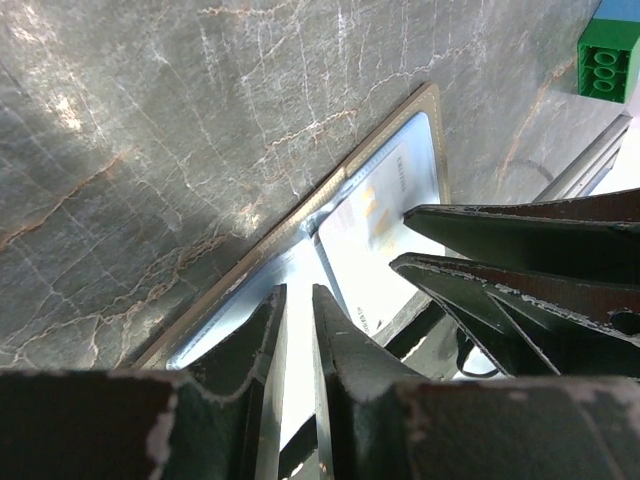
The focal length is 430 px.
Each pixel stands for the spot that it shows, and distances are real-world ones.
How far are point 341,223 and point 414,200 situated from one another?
2.05 inches

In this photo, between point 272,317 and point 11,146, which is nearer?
point 11,146

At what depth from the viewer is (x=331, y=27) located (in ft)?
0.42

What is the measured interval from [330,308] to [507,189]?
9.29 inches

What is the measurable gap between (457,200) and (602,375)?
0.387ft

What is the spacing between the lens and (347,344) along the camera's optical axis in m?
0.09

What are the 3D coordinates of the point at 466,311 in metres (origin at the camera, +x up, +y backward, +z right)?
(-0.031, -0.190, 0.063)

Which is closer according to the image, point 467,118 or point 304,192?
point 304,192

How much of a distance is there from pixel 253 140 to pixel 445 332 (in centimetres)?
26.5

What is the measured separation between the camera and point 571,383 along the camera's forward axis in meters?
0.03

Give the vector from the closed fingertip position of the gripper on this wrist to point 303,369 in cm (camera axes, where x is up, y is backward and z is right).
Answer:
(-4.0, -4.8, 0.0)

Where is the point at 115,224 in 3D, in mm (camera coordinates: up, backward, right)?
(4, -103, -49)

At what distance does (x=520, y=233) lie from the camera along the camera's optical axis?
17.6 cm

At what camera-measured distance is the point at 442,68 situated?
7.16 inches

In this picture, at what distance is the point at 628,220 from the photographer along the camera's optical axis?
6.30 inches

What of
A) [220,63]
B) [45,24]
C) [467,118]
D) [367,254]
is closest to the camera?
[45,24]

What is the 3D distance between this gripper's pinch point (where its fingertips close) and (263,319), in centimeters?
4.0

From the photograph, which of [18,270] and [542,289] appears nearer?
[18,270]

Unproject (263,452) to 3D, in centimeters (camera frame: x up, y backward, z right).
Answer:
(-3.6, -7.3, -1.0)

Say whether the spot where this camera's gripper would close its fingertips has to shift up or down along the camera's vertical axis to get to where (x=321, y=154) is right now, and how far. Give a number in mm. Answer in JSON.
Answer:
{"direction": "up", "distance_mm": 48}

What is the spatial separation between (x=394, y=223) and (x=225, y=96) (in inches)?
4.33

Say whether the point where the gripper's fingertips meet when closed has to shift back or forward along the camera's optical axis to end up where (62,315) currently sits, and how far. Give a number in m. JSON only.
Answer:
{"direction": "back", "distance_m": 0.047}

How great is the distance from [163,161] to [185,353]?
65 mm

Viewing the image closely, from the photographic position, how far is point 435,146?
19.9 centimetres

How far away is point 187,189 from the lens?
11.4cm

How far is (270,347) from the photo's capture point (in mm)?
93

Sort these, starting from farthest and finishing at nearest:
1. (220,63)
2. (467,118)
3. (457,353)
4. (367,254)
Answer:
(457,353) > (467,118) > (367,254) > (220,63)
